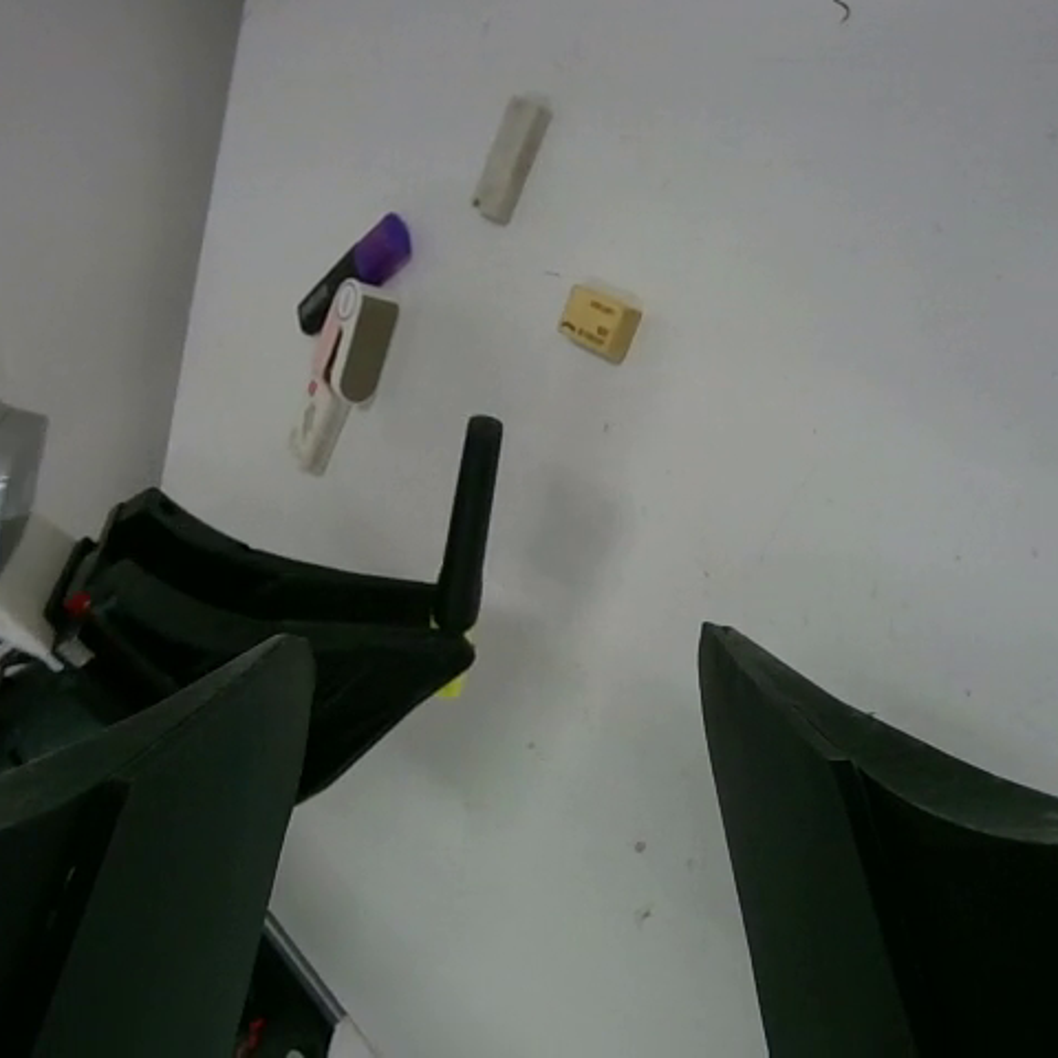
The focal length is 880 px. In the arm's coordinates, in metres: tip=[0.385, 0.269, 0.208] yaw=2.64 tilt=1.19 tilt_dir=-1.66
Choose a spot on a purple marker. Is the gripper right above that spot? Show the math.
Purple marker: at (366, 261)
Going straight down, the gripper lands at: (927, 650)
Error right in the picture: about -0.275 m
Error up in the picture: about 0.219 m
Picture right, in the arm's axes = (cos(yaw), sin(yaw)) = (cos(2.64), sin(2.64)) = (-0.877, 0.481)
Picture up, in the arm's axes = (-sin(yaw), cos(yaw)) = (-0.481, -0.877)
Move = error right * picture right + error up * picture up = -0.275 * (-0.877, 0.481) + 0.219 * (-0.481, -0.877) = (0.136, -0.324) m
Target = tip + move = (0.385, 0.269) + (0.136, -0.324) = (0.521, -0.055) m
Length of the move = sqrt(0.136^2 + (-0.324)^2) = 0.351 m
Lined up (within 0.02 m)? 0.351 >= 0.02, so no
